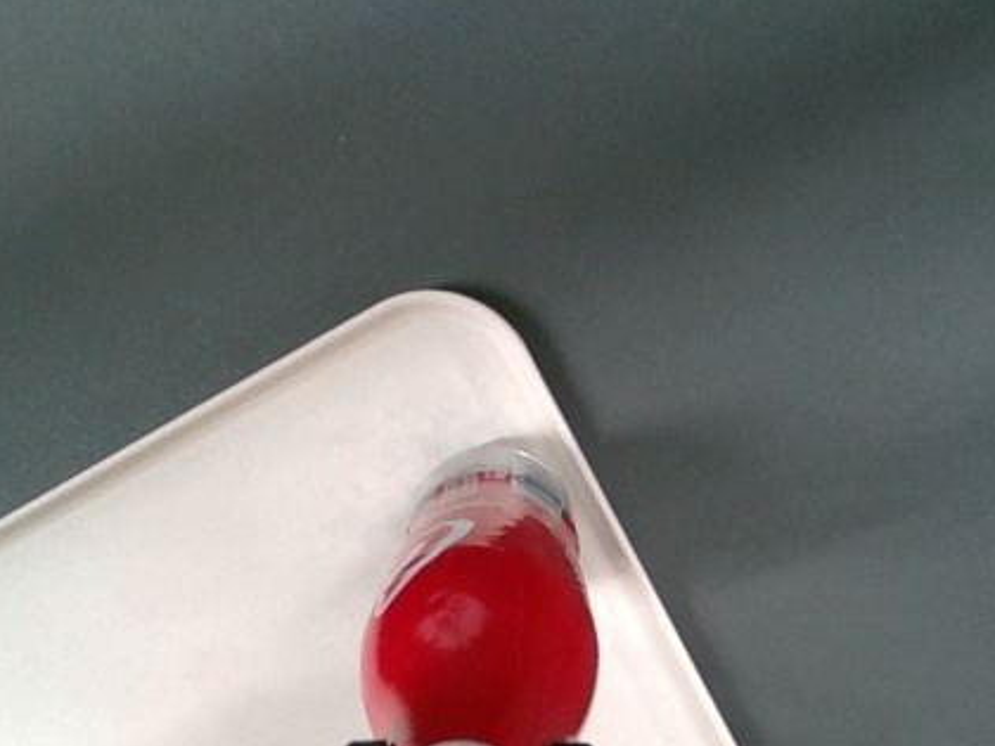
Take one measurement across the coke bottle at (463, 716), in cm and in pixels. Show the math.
Physical span: about 4.0 cm
Edge pixels: (363, 698), (575, 738)
Span in the image = sqrt((575 - 363)^2 + (738 - 698)^2) = 216 px
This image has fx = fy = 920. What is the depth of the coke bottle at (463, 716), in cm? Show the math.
Distance = focal length * physical span / span in the image = 920 * 4.0 / 216 = 17.0 cm
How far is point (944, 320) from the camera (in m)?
0.288
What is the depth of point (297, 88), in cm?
28.3
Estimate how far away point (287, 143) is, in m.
0.286
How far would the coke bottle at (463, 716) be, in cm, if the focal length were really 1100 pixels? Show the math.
Distance = focal length * physical span / span in the image = 1100 * 4.0 / 216 = 20.4 cm
